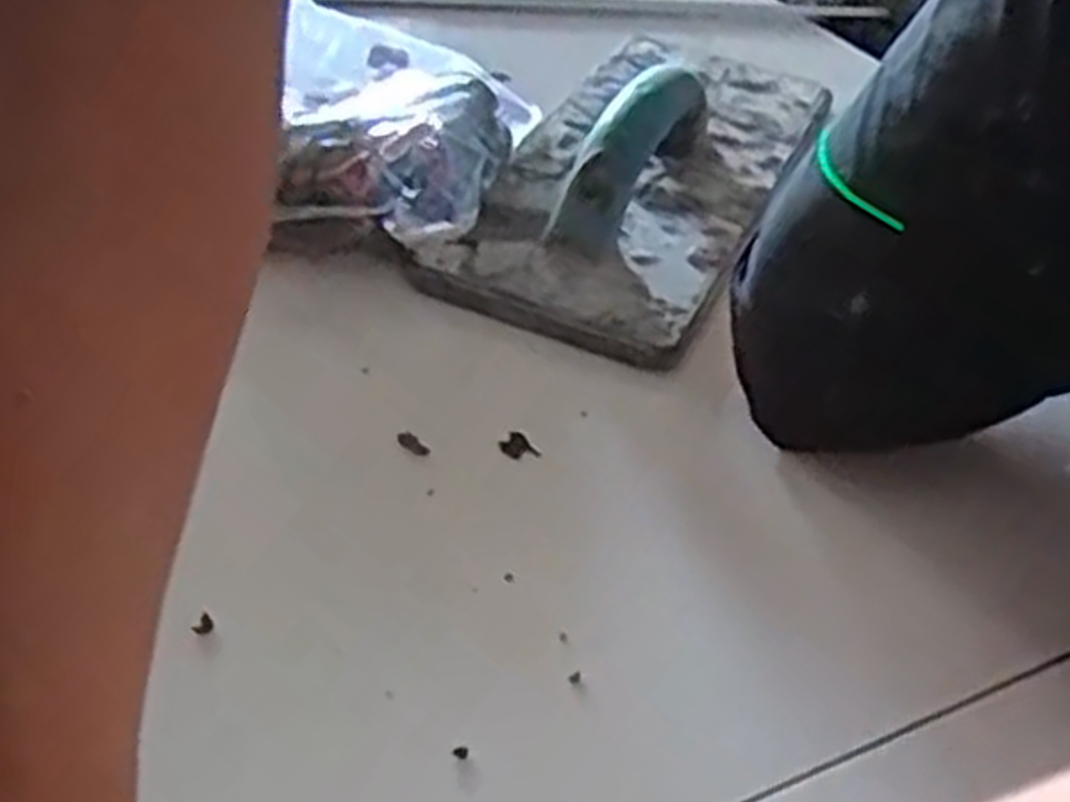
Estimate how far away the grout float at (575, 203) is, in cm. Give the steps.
Edge pixels: (696, 47), (524, 329)
Actual size ≈ 18.4 cm
Apparent size = √((696 − 524)² + (329 − 47)²) = 330 px
Focal length ≈ 1250 px
Depth = focal length × actual size ÷ apparent size = 1250 × 18.4 ÷ 330 = 69.7 cm
